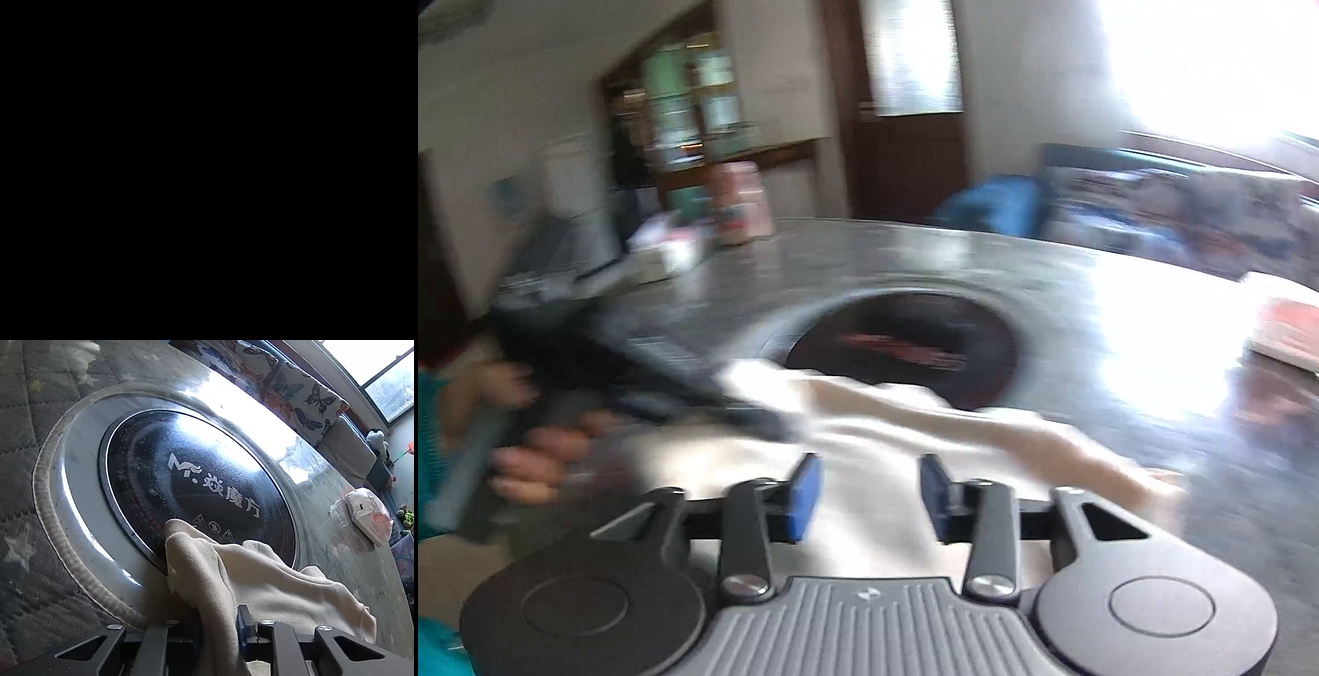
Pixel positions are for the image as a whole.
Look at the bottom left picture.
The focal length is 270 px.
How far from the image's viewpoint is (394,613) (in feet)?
1.312

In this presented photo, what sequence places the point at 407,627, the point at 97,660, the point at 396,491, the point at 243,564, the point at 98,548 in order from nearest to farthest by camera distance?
the point at 97,660
the point at 98,548
the point at 243,564
the point at 407,627
the point at 396,491

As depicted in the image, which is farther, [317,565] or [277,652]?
[317,565]

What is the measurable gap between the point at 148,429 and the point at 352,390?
9.284 ft

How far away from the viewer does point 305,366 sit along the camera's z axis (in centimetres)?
192.1

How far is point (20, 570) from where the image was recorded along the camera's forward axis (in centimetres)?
11.5

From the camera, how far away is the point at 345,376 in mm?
2193

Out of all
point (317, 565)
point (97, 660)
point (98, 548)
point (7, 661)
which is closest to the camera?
point (97, 660)

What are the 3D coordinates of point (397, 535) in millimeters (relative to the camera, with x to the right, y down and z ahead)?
(1634, 177, 1851)

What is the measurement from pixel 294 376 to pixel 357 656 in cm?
189.1

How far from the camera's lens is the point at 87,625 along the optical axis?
12.1 centimetres

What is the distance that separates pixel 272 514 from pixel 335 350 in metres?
2.780

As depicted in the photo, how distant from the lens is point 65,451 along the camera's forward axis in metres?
0.179

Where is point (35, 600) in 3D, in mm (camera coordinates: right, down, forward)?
(-91, 44, 111)

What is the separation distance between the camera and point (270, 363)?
5.086ft

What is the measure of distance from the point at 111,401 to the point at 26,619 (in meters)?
0.219

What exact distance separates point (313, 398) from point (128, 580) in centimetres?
191.0

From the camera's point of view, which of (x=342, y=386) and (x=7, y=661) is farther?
(x=342, y=386)

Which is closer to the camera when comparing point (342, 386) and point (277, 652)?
point (277, 652)

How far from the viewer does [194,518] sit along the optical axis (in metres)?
0.223

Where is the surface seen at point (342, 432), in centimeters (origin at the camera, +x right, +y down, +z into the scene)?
(105.5, -63.2, 185.1)

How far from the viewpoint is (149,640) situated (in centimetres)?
8.4

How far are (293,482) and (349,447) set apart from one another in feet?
6.155
